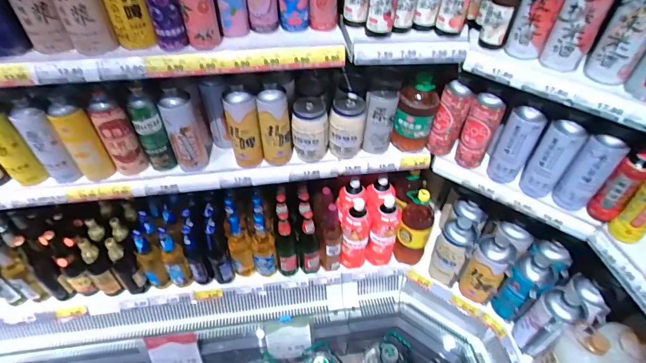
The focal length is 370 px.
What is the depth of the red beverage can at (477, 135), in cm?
99.7
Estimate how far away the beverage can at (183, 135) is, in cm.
97.4
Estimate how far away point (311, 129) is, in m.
0.968
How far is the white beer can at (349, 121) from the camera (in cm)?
104.1
